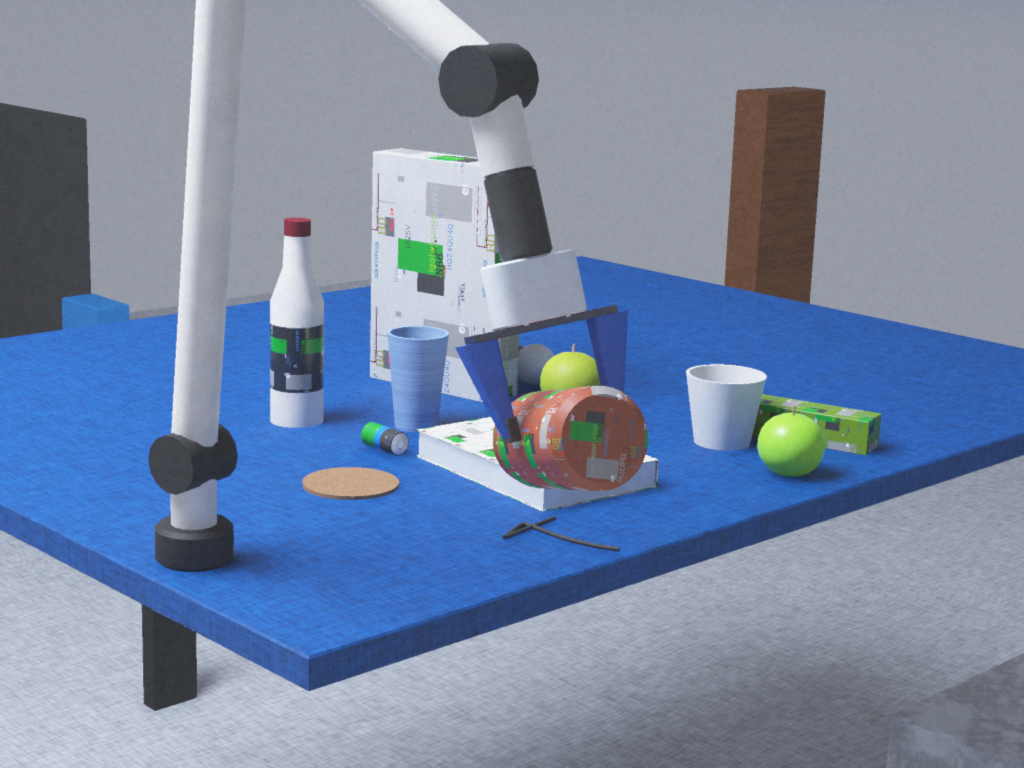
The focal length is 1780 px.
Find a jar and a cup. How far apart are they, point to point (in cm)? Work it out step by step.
Jar: at (575, 439), depth ≈ 126.0 cm
Cup: at (417, 375), depth ≈ 197.6 cm
Difference across the image ≈ 15.8 cm
Depth difference = 197.6 − 126.0 = 71.6 cm
Total distance = √(difference across the image² + depth difference²) = √(15.8² + 71.6²) = 73.3 cm
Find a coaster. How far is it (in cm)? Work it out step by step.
Location: (350, 483)
Edge pixels: (302, 483), (398, 483)
Apparent span = 398 − 302 = 96 px
Real span ≈ 9.6 cm
Distance from the camera = focal length × real span ÷ apparent span = 1780 × 9.6 ÷ 96 = 178.0 cm
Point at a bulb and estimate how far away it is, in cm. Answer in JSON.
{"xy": [532, 362], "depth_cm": 219.3}
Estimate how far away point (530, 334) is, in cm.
250.2
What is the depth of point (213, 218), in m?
1.47
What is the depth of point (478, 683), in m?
3.56
